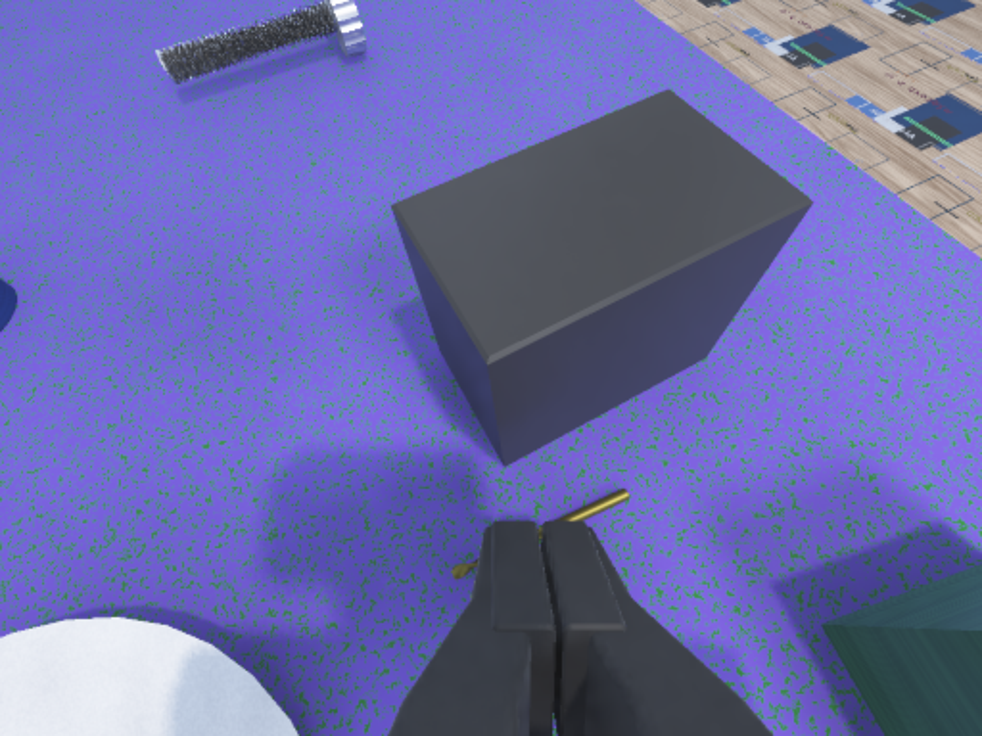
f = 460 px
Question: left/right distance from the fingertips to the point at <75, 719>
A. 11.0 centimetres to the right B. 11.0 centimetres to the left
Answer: B. 11.0 centimetres to the left

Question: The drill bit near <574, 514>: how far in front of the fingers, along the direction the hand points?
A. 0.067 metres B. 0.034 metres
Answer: B. 0.034 metres

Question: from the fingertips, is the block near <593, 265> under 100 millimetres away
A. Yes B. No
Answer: A. Yes

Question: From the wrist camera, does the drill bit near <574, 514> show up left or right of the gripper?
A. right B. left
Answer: A. right

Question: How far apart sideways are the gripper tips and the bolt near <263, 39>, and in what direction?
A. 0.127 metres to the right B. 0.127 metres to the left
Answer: B. 0.127 metres to the left

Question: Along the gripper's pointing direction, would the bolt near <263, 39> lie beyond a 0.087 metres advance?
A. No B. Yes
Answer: B. Yes

